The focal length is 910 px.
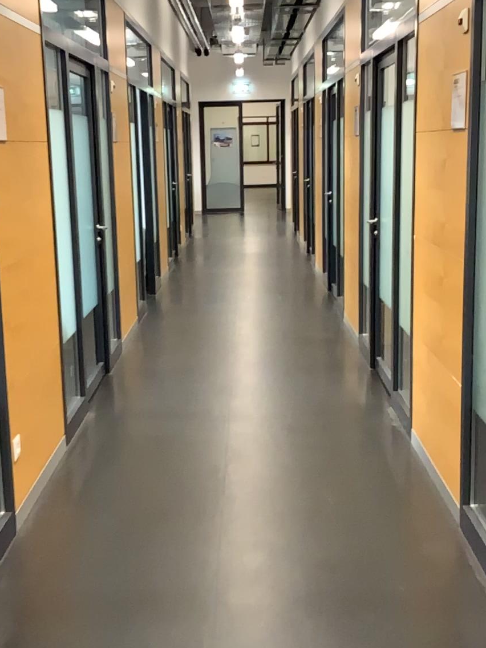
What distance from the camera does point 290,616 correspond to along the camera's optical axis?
3014 millimetres

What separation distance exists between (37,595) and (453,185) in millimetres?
2356

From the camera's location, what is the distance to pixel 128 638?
290 centimetres

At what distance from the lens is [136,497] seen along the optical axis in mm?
4037

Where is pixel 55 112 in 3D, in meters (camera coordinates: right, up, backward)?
(-0.94, 1.06, -4.53)

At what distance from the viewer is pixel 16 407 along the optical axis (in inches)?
159

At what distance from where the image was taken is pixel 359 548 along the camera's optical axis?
350cm

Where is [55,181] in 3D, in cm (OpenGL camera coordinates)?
(-93, 71, -449)

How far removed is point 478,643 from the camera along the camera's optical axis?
2.85 m

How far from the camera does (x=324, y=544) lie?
3.54m

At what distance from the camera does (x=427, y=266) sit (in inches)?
165

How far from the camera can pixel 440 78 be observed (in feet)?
12.5

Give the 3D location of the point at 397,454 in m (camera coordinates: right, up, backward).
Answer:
(0.76, -0.64, -4.51)
